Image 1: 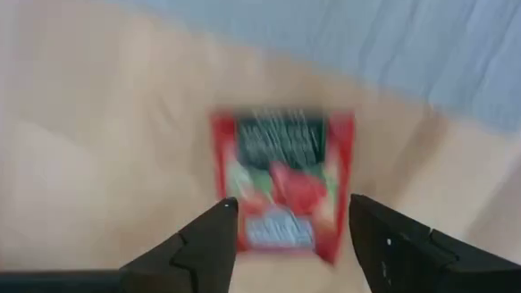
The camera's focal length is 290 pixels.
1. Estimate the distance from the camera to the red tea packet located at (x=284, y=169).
It's roughly 5.2 inches from the lens.
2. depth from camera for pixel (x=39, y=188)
I'd say 6.3 inches.
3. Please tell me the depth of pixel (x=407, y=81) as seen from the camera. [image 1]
4.9 inches or so.
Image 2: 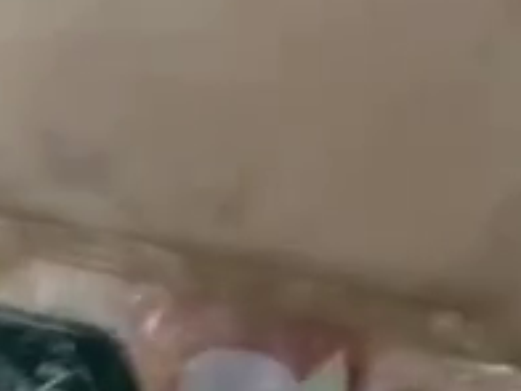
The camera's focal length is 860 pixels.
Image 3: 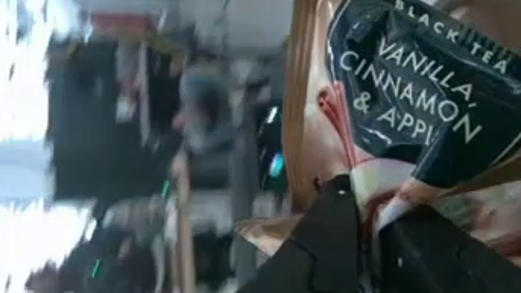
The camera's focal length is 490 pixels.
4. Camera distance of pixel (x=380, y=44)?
Its depth is about 3.9 inches.
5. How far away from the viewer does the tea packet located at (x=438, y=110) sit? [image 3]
I'd say 3.5 inches.
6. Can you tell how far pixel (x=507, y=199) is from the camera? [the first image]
Maybe 5.2 inches.
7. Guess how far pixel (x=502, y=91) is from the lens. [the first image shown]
That's 4.7 inches.
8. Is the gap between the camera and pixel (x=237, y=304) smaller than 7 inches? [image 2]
Yes.
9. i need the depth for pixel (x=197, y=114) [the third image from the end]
Depth: 5.5 inches.
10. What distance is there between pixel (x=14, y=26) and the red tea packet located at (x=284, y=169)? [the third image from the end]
5.7 inches
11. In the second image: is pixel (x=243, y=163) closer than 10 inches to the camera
Yes.
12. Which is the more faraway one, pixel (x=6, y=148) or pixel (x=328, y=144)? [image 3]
Pixel (x=6, y=148) is further.
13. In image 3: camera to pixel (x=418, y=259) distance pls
Somewhere near 2.7 inches.
